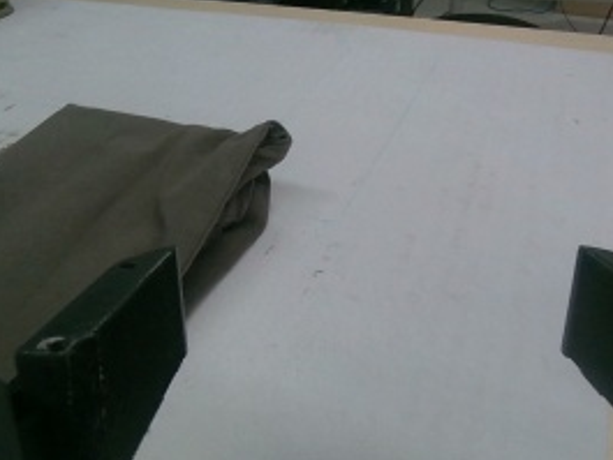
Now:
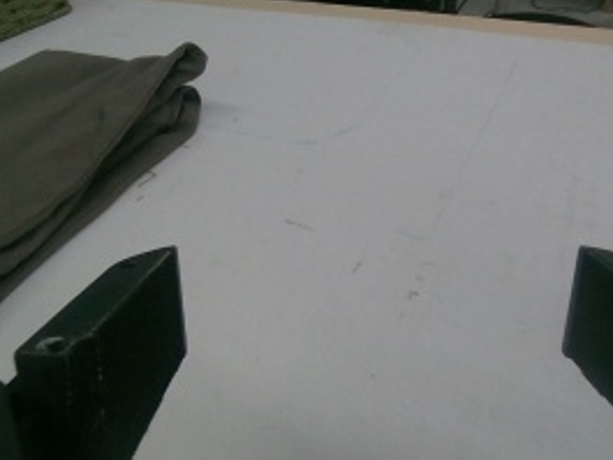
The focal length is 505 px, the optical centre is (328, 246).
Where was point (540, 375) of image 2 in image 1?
[425, 339]
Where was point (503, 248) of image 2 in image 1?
[405, 229]
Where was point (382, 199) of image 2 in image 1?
[300, 188]
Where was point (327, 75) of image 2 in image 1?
[260, 73]
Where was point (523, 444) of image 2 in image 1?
[403, 398]
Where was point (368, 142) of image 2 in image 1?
[293, 135]
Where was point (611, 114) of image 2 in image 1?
[518, 106]
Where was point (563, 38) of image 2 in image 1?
[485, 36]
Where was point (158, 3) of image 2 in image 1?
[101, 4]
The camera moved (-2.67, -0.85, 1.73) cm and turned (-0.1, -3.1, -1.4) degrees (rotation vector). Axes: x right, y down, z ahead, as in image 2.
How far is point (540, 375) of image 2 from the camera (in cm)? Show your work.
Match in image 1: (425, 339)
Lens distortion: small
With the camera's turn undone = (425, 339) rotated by (0.1, 3.1, 1.4) degrees = (451, 342)
Parallax in x = 451 - 540 = -89 px
Pixels from centre = 451 - 328 = 123 px
Depth = (focal length × move right - pixels from centre × move ahead) / parallax = (505 × (-2.67) - 123 × 1.73) / (-89) = (-1348.35 - 212.79) / (-89) = -1561.14 / (-89) = 17.5 cm
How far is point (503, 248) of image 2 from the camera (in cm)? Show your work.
Match in image 1: (405, 229)
Lens distortion: small
With the camera's turn undone = (405, 229) rotated by (0.1, 3.1, 1.4) degrees = (434, 230)
Parallax in x = 434 - 503 = -69 px
Pixels from centre = 434 - 328 = 106 px
Depth = (focal length × move right - pixels from centre × move ahead) / parallax = (505 × (-2.67) - 106 × 1.73) / (-69) = (-1348.35 - 183.38) / (-69) = -1531.73 / (-69) = 22.2 cm
